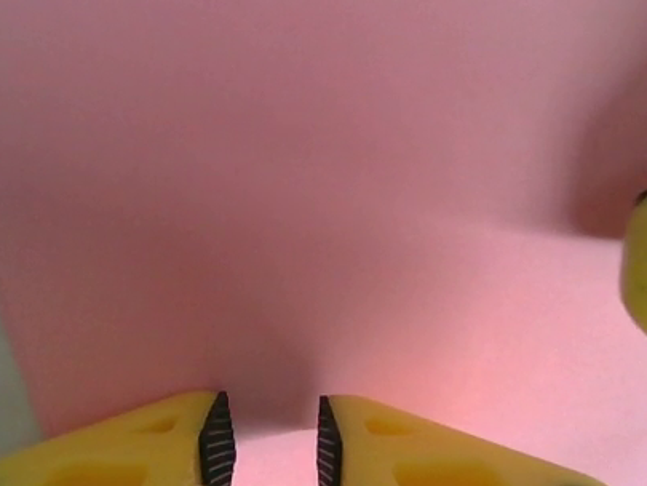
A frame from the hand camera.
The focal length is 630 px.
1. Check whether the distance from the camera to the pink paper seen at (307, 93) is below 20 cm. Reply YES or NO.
YES
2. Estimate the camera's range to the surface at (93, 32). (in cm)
The depth is 6.8 cm.
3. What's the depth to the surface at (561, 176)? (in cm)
About 12.1 cm.
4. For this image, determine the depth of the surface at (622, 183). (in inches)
The camera is 5.2 in from the surface at (622, 183).
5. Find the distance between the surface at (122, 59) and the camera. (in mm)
Around 71 mm.
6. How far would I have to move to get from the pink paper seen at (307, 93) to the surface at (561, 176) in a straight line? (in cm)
About 5.9 cm.
